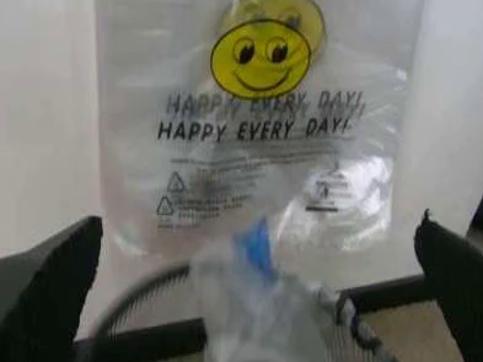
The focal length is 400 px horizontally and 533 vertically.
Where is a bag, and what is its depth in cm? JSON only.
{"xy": [255, 50], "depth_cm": 39.3}
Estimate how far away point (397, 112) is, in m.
0.457
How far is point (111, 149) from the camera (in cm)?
40.0
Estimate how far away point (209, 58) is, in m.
0.387
